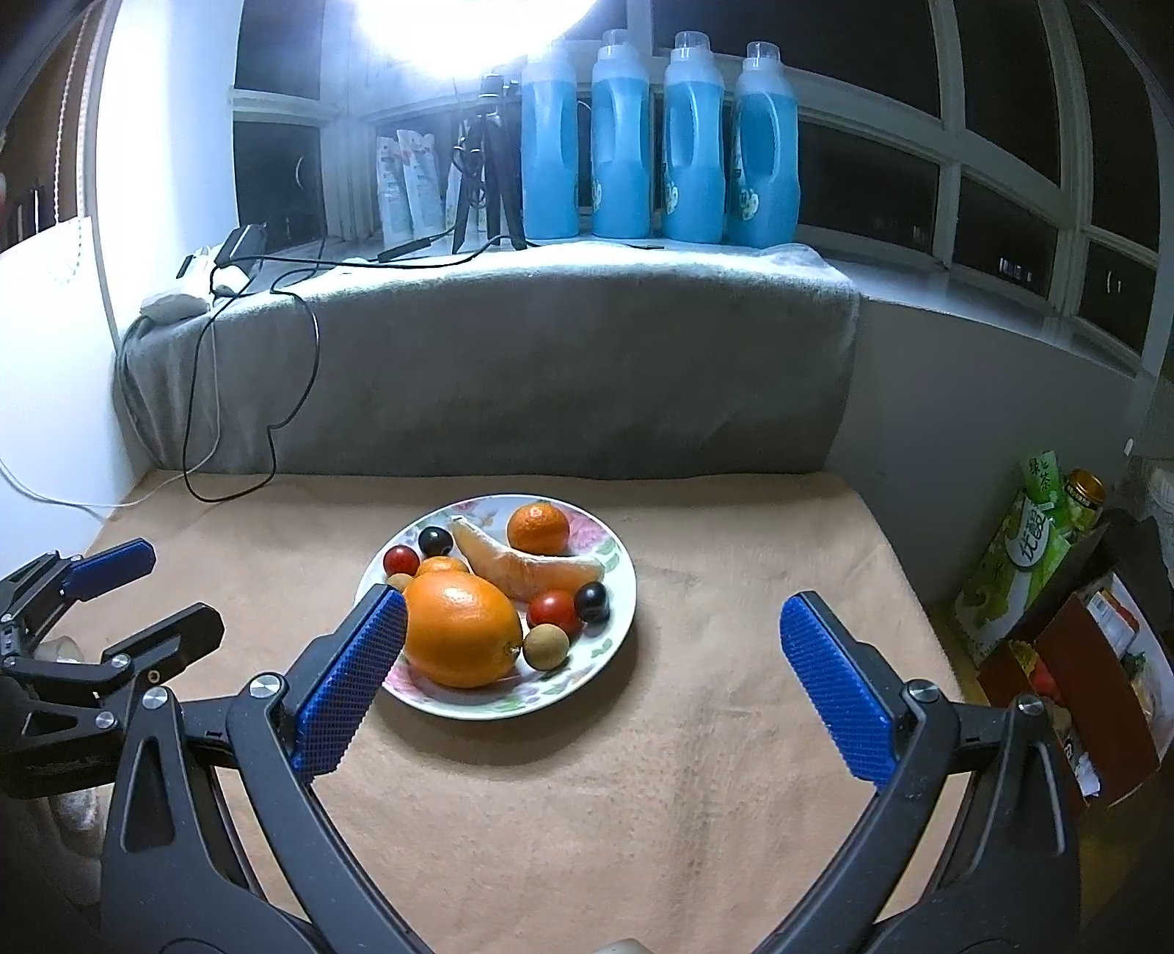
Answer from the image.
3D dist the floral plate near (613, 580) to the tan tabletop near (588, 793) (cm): 13
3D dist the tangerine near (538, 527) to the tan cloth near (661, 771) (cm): 16
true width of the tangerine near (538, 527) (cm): 4
